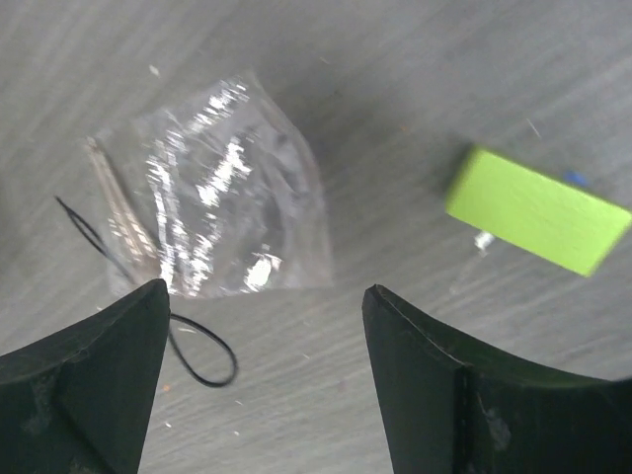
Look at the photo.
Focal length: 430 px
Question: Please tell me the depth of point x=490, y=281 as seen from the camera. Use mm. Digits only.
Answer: 181

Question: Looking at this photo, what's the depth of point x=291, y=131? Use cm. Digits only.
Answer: 18.3

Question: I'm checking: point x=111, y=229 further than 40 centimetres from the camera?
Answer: no

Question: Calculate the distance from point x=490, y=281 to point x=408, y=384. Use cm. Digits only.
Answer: 9.2

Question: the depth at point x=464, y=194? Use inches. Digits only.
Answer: 5.8

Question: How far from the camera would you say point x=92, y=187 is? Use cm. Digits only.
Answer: 22.0

